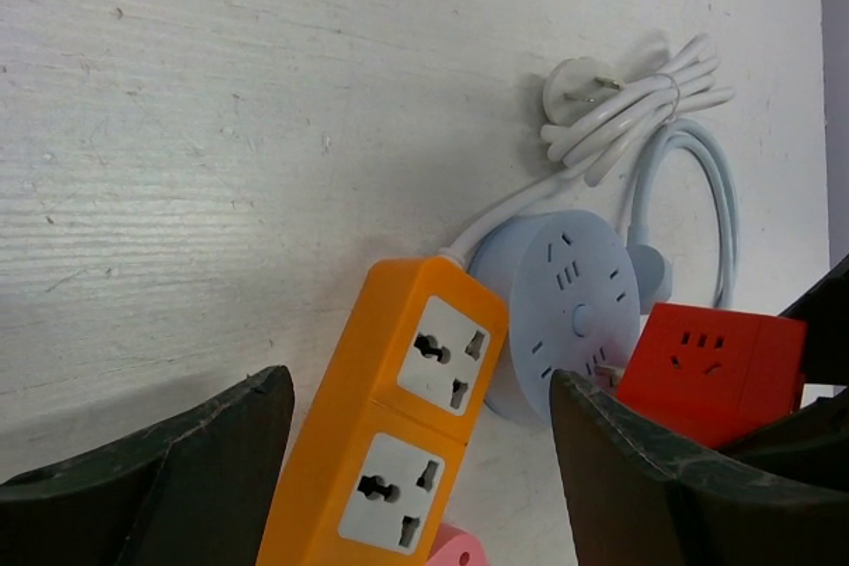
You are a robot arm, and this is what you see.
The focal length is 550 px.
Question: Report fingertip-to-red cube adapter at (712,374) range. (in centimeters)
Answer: approx. 12.4cm

